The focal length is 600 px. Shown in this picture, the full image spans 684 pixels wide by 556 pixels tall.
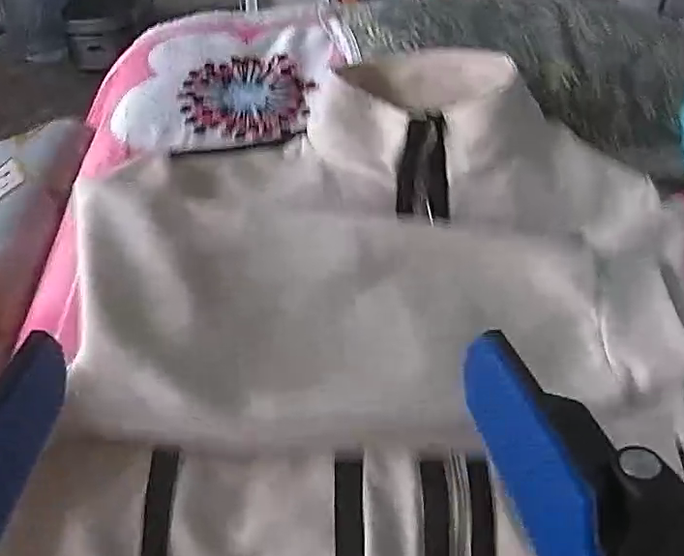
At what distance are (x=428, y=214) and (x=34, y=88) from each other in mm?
1445

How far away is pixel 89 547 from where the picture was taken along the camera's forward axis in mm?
290

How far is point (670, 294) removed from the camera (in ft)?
1.340

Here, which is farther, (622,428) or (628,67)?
(628,67)

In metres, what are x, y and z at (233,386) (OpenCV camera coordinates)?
(-0.066, 0.068, 0.364)

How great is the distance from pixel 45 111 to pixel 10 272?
1.179 metres

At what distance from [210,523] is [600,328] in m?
0.278

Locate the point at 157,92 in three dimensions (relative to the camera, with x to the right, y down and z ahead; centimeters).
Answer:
(-17.1, -17.2, 51.9)

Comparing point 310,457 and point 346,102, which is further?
point 346,102

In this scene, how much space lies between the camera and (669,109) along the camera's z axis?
1.710ft

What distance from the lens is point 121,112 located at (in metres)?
0.510

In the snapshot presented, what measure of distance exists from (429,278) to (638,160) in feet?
0.841

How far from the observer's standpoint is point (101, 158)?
18.90 inches

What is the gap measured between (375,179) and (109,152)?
23.0cm

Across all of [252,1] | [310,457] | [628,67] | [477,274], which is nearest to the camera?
[310,457]

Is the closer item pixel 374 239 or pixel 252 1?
pixel 374 239

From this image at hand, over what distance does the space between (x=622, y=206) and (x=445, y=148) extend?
157mm

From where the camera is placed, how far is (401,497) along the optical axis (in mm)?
332

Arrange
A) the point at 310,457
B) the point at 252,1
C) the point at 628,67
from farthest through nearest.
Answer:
the point at 252,1 > the point at 628,67 > the point at 310,457

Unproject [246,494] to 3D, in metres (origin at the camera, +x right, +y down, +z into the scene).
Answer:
(-0.051, 0.125, 0.325)

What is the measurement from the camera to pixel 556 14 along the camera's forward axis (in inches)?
22.07

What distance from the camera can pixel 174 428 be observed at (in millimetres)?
341

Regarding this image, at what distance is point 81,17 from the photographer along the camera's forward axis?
1372mm
